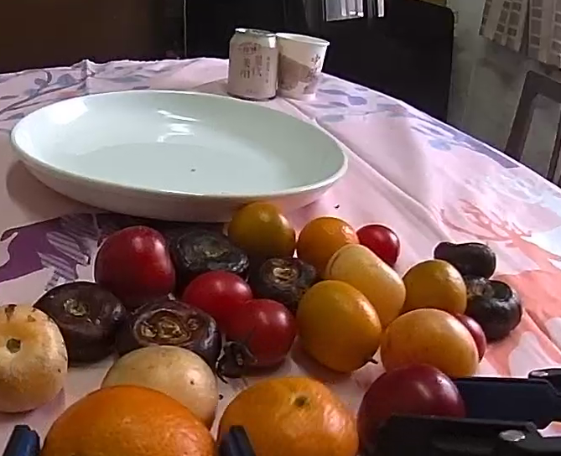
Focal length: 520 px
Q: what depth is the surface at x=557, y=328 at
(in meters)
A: 0.290 m
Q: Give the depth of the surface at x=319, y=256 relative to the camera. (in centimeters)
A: 28.0 cm
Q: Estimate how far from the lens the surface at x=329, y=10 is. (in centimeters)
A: 146.1 cm
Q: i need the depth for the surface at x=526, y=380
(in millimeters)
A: 176 mm
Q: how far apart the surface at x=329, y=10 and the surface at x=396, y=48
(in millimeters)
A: 283 mm
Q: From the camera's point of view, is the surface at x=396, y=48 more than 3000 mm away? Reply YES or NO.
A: NO
